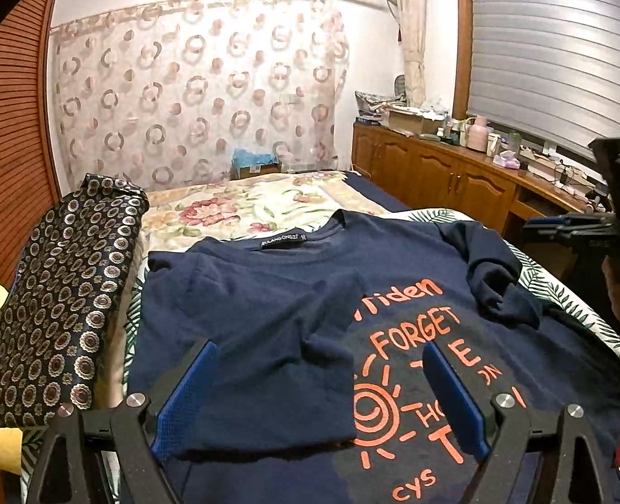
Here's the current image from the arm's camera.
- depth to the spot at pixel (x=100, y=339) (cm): 14
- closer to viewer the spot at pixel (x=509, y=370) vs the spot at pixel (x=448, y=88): spot at pixel (x=509, y=370)
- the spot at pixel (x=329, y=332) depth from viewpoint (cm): 22
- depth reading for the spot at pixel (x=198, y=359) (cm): 9
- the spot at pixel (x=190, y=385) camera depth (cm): 8
